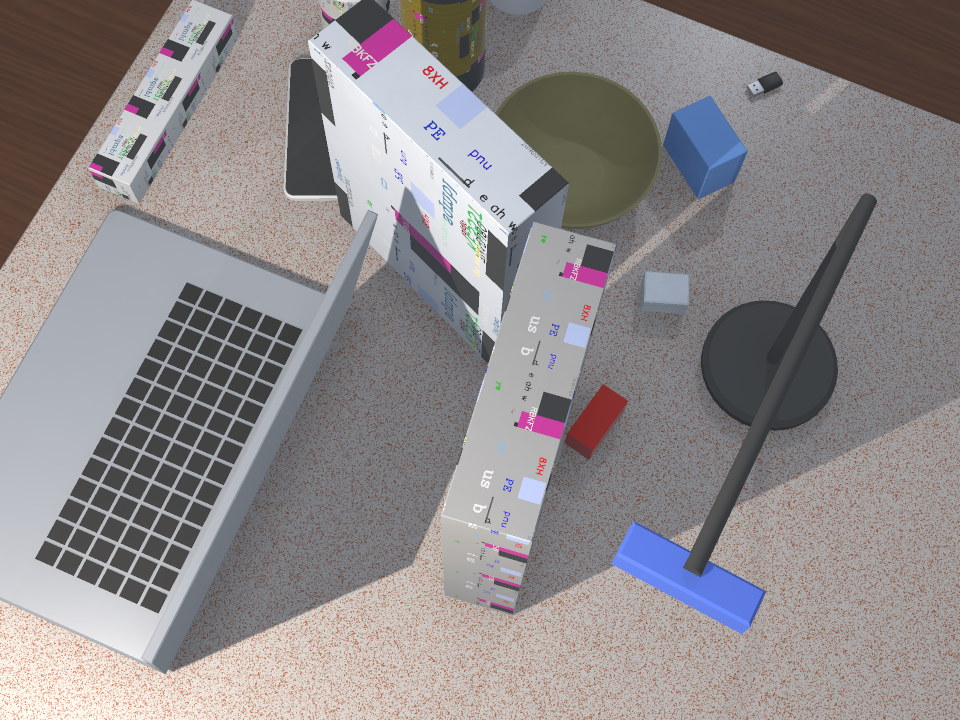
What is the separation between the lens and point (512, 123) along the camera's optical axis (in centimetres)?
116.1

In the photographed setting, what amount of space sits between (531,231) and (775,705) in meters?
0.447

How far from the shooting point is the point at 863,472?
42.70 inches

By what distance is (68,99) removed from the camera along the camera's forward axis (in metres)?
1.938

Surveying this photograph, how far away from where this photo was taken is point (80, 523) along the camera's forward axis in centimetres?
104.5

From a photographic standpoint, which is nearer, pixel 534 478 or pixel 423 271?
pixel 534 478

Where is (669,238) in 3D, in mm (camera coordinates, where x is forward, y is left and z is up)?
(1155, -170, 109)

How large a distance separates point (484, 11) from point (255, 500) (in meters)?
0.459

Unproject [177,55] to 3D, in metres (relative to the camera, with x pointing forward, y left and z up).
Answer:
(1.167, 0.274, 0.276)

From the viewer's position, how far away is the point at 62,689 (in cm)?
101.3

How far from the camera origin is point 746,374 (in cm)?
109.3

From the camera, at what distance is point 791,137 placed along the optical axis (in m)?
1.193

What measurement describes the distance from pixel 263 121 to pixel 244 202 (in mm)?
84

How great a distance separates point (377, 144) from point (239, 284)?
0.245 m

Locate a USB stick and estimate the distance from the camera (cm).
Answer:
(765, 84), 120.1 cm

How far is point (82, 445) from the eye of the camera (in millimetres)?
1068

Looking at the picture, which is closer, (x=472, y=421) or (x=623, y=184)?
(x=472, y=421)

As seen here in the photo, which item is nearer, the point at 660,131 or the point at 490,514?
the point at 490,514
